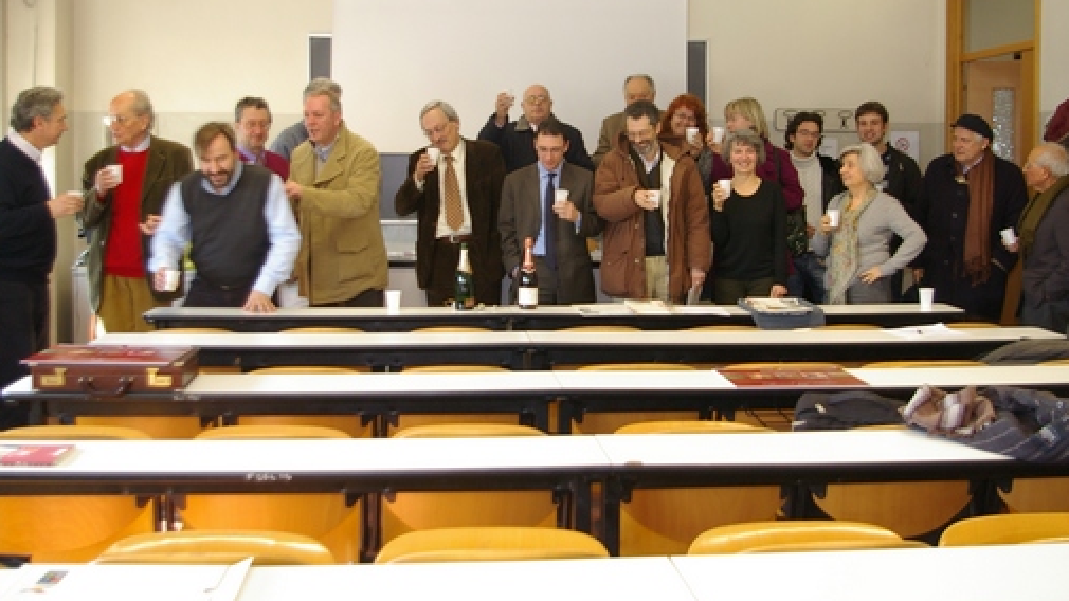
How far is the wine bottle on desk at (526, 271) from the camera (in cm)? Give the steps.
Edges: (527, 237), (527, 307)
Actual span ≈ 30.6 cm
Span in pixels = 307 - 237 = 70 px
Focal length ≈ 1000 px
Depth = focal length · actual span / span in pixels = 1000 · 30.6 / 70 = 437.1 cm
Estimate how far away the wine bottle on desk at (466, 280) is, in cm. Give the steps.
Edges: (461, 243), (468, 308)
Actual span ≈ 29.8 cm
Span in pixels = √((468 - 461)² + (308 - 243)²) = 65 px
Depth = focal length · actual span / span in pixels = 1000 · 29.8 / 65 = 458.5 cm
